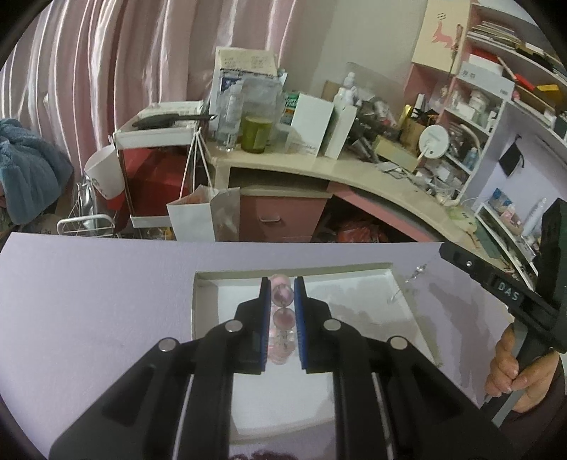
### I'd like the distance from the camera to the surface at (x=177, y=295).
~0.232m.

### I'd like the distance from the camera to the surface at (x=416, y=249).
~0.417m.

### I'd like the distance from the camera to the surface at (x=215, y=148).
~0.545m.

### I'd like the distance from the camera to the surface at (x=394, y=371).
~0.049m.

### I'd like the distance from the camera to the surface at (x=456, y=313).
~0.302m.

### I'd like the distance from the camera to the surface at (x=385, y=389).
~0.048m.

